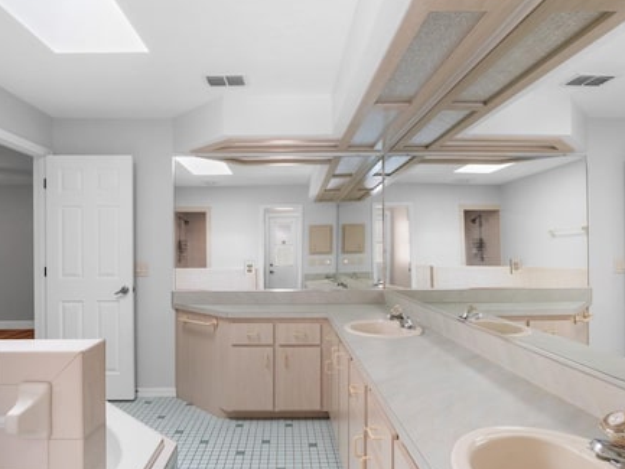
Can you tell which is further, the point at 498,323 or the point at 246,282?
the point at 246,282

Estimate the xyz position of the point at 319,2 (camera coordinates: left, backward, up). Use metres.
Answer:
(-0.03, -1.92, 1.11)

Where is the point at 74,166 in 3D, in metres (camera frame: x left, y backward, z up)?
(2.01, -3.20, 0.56)

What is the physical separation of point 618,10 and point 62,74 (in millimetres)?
2923

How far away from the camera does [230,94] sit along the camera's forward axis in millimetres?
2983

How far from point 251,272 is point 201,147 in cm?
113

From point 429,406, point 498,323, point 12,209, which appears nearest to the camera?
point 429,406

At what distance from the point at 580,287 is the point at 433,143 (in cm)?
143

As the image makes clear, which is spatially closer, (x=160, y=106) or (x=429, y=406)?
(x=429, y=406)

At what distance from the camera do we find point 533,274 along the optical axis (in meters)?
1.54

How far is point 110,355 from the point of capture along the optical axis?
316cm

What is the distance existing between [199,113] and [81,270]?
1.65m

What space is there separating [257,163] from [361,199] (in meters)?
0.93

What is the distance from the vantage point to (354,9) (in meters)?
1.99

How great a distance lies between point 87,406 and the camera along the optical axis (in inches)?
29.9

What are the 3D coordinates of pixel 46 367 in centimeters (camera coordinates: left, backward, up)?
(53, -74, -27)

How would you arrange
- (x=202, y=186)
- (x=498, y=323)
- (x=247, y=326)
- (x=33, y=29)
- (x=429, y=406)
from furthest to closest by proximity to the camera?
(x=202, y=186) → (x=247, y=326) → (x=33, y=29) → (x=498, y=323) → (x=429, y=406)

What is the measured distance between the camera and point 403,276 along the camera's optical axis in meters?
2.77

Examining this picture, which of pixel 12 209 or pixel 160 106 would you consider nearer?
pixel 160 106

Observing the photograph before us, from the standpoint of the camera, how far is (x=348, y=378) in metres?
1.90

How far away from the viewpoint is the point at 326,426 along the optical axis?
2.80m

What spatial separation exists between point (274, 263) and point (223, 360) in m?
0.94

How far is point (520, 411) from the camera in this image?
1.08m
